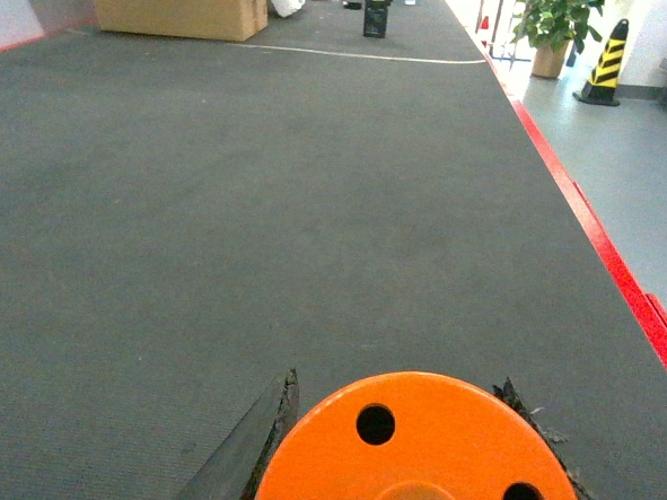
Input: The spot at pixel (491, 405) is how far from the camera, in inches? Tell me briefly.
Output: The distance from the camera to the spot at pixel (491, 405) is 2.6 in.
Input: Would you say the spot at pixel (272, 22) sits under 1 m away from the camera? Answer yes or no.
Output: No
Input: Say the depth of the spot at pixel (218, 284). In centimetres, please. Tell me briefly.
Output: In this image, the depth of the spot at pixel (218, 284) is roughly 46.5 cm.
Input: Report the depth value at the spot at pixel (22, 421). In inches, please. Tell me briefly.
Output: The distance from the camera to the spot at pixel (22, 421) is 13.1 in.
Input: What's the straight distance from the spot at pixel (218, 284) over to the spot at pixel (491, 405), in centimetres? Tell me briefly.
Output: The spot at pixel (218, 284) and the spot at pixel (491, 405) are 42.4 cm apart.
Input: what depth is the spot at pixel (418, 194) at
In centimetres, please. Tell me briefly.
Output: Looking through the camera, the spot at pixel (418, 194) is about 64.4 cm away.
